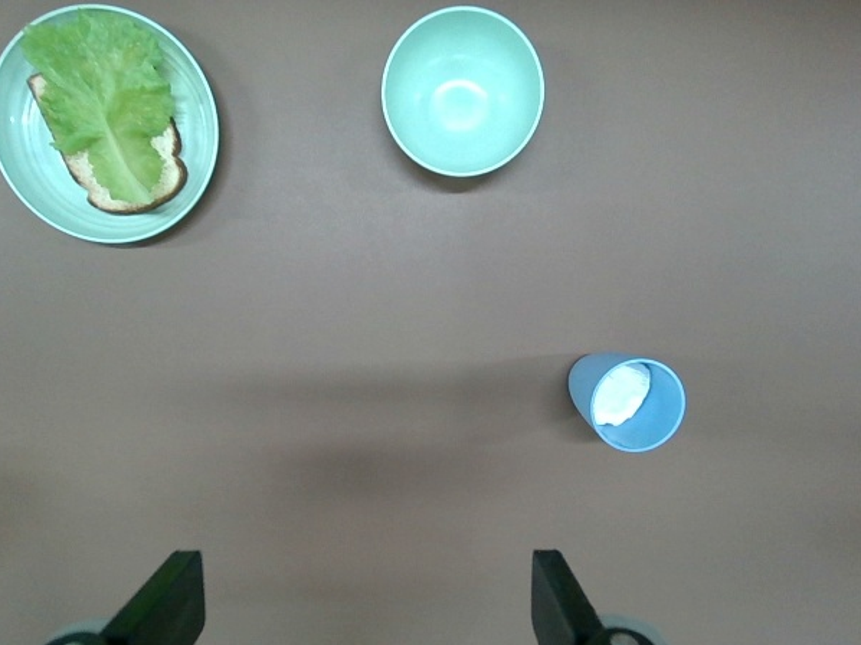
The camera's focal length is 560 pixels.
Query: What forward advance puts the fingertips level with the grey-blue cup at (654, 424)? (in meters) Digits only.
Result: 0.322
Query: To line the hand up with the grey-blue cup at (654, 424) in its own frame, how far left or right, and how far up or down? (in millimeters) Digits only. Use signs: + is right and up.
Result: [+229, -29]
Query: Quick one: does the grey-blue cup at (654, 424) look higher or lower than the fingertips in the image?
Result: higher
